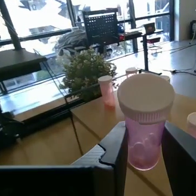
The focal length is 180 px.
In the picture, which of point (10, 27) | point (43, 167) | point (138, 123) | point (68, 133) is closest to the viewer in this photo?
point (43, 167)

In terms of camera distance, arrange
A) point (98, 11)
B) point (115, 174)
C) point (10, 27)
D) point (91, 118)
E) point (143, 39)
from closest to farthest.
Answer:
point (115, 174) < point (91, 118) < point (10, 27) < point (98, 11) < point (143, 39)

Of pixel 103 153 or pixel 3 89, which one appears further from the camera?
pixel 3 89

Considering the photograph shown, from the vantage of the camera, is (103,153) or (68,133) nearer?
(103,153)

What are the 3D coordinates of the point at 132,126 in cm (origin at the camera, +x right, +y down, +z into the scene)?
(1.7, 1.4, 8.7)

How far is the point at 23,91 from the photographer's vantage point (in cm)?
345.3

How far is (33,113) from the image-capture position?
71.8 centimetres

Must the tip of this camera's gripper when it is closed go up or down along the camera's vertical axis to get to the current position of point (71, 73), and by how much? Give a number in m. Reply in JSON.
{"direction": "up", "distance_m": 0.090}

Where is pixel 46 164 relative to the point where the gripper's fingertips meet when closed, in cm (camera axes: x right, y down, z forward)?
(-15.4, 14.6, 35.5)

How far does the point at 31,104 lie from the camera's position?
114.55 inches

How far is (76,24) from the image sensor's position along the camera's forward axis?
3512 mm

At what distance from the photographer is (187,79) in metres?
2.664

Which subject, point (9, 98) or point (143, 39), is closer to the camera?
point (143, 39)

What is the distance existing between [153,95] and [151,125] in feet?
0.048

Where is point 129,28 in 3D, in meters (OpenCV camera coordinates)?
(0.753, -1.647, 4.070)

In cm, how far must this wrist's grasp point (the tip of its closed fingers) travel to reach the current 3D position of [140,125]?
2.6

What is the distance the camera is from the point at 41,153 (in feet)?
1.656

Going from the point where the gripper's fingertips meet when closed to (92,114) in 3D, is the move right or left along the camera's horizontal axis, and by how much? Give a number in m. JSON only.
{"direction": "left", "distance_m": 0.039}

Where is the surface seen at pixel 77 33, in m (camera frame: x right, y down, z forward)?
(-0.266, -0.854, 2.406)

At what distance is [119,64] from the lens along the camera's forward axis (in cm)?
373.9

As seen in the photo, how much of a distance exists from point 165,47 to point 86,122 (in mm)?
4670

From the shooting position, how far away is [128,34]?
2.472 meters

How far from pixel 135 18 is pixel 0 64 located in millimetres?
3802

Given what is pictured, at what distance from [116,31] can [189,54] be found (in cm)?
227.6

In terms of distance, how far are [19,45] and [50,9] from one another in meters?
2.356

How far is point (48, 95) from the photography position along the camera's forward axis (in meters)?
3.138

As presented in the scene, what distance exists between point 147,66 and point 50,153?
3.101 meters
